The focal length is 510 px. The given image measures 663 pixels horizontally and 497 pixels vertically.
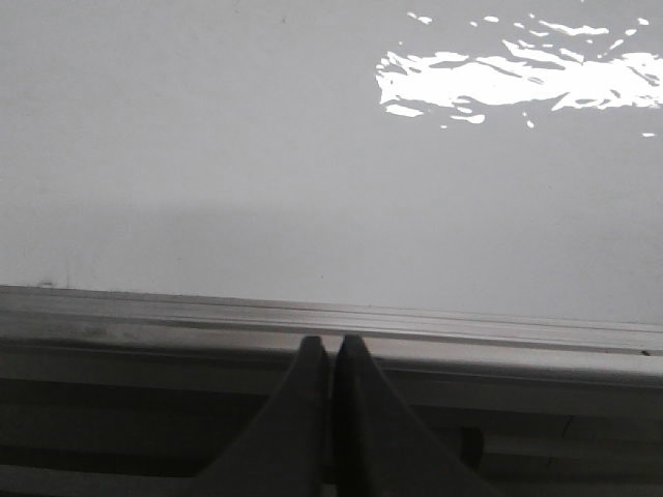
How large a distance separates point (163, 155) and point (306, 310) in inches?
3.27

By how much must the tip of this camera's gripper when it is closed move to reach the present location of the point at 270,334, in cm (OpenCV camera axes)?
(-2.1, 0.5, 6.7)

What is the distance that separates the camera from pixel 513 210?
0.194 metres

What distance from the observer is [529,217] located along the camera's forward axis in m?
0.193

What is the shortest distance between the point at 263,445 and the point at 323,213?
0.130m

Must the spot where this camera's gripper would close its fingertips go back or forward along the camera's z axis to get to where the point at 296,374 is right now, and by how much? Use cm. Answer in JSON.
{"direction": "back", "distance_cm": 2.3}

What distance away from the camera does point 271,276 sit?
0.193m

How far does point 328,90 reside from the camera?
0.204m

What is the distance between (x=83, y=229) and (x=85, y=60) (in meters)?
0.069

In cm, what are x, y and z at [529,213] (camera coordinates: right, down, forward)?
(7.5, -0.5, 19.3)

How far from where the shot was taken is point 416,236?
7.62 inches

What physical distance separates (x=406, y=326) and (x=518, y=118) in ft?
0.300

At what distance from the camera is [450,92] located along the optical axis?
0.202 meters

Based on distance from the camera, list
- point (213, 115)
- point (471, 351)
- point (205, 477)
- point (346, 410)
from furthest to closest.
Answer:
point (213, 115) → point (471, 351) → point (346, 410) → point (205, 477)

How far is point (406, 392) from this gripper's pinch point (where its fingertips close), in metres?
0.079

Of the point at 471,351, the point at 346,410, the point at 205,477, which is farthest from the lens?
the point at 471,351

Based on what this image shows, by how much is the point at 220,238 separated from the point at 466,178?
0.097m

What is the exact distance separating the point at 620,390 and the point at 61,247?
0.211 m

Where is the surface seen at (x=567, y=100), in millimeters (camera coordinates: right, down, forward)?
(91, -49, 200)

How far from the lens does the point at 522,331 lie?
0.608ft

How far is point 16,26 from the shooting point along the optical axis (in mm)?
212

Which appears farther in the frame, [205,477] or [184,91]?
[184,91]

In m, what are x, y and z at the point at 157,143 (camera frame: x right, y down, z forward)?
(-0.069, -0.033, 0.203)

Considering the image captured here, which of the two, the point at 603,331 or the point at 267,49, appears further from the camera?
the point at 267,49

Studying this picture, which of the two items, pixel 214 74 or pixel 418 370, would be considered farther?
pixel 214 74

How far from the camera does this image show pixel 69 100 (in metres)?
0.206

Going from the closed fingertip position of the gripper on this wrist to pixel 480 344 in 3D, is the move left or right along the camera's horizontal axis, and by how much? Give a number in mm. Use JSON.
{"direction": "right", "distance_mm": 54}
